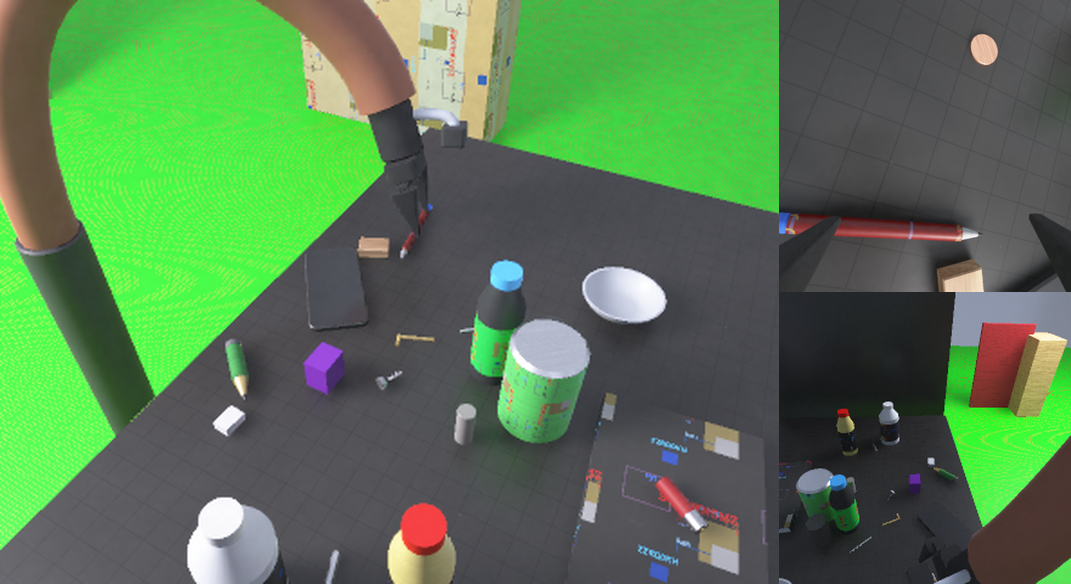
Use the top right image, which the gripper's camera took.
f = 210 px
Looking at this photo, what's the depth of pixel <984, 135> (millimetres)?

156 millimetres

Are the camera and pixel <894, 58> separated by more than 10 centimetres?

yes

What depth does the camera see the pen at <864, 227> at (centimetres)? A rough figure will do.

12 centimetres

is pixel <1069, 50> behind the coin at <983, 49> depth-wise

yes

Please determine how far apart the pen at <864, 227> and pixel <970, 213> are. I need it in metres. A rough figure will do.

0.07 metres

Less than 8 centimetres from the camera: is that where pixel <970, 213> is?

no

